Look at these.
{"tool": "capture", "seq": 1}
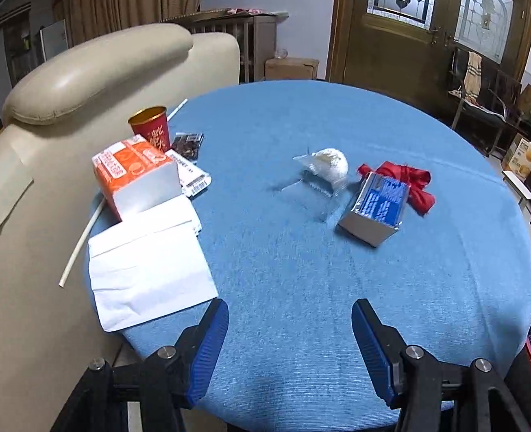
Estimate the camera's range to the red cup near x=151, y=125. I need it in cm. 35.8 cm.
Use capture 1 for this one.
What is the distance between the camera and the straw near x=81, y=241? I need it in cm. 27.9 cm.
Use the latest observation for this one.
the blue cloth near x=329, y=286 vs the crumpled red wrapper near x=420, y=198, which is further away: The crumpled red wrapper.
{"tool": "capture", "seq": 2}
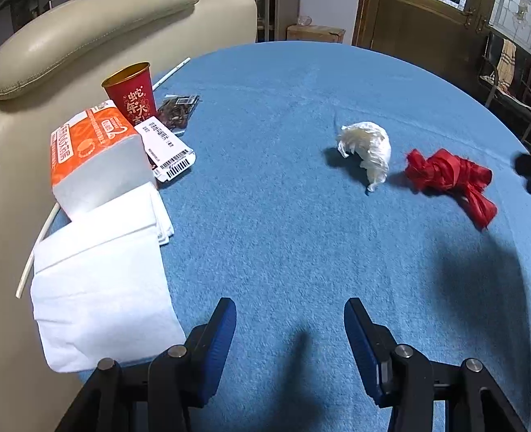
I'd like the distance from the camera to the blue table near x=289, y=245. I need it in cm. 18.7 cm.
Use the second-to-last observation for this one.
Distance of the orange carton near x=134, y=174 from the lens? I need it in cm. 25.4 cm.
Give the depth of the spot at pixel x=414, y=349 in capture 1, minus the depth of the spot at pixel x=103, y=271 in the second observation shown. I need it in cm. -8.4 cm.
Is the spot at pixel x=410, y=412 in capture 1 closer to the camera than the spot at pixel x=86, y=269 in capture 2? Yes.
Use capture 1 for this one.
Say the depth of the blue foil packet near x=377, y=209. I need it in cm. 25.8 cm.
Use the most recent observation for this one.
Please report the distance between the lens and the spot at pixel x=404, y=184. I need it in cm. 22.5 cm.
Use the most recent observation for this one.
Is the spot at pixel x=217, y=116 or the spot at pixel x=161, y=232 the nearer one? The spot at pixel x=161, y=232.
